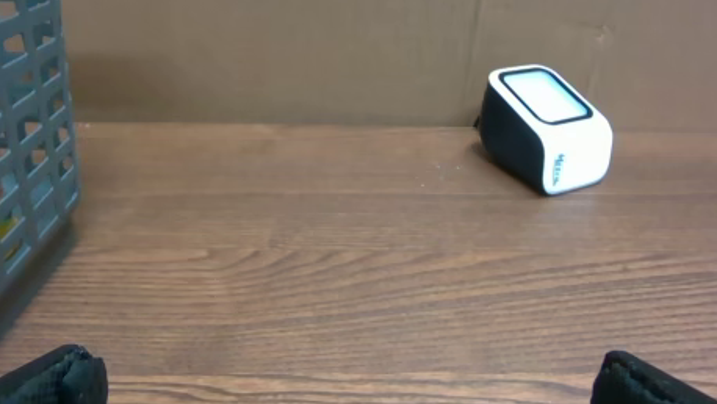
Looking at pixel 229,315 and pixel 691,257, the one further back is pixel 691,257.
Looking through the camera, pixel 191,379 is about 292 mm away.
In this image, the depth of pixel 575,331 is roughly 341 mm.
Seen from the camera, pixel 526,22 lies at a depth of 578 mm.
